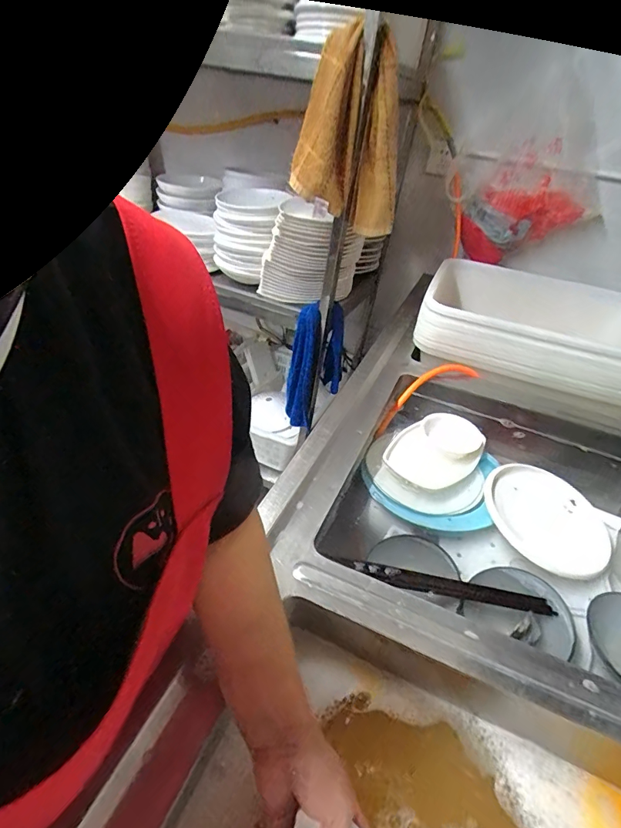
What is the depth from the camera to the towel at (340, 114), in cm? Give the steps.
Edge pixels: (362, 23), (350, 225)
Real span across the line of sight: about 41.8 cm
Span in the image = sqrt((362 - 350)^2 + (225 - 23)^2) = 202 px
Focal length: about 430 px
Depth = focal length * real span / span in the image = 430 * 41.8 / 202 = 89.0 cm
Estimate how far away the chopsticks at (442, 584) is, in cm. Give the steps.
Edge pixels: (335, 562), (552, 606)
Real span across the line of sight: about 29.9 cm
Span in the image = sqrt((552 - 335)^2 + (606 - 562)^2) = 221 px
Depth = focal length * real span / span in the image = 430 * 29.9 / 221 = 58.2 cm
